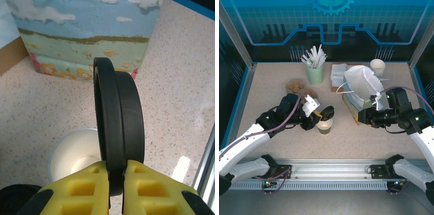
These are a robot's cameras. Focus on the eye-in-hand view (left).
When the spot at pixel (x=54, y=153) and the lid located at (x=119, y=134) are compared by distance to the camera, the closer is the lid located at (x=119, y=134).
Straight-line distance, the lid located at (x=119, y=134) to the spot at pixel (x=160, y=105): 0.32 m.
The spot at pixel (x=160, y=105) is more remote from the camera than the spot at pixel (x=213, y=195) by 0.07 m.
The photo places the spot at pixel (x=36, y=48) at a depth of 0.31 m.
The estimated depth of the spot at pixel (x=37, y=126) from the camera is 0.33 m.
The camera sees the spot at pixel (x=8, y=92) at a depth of 0.36 m.
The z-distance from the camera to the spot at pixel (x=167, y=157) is 0.32 m.
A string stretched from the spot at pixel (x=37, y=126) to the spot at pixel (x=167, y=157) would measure 0.25 m.
